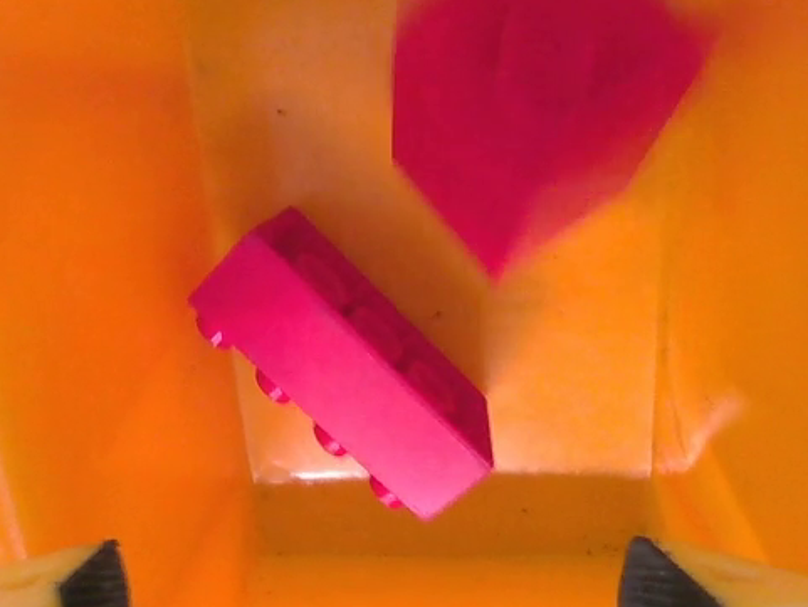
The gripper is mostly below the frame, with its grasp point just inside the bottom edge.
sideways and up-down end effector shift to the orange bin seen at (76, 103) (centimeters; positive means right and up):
-4.8, +5.8
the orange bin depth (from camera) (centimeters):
10.7
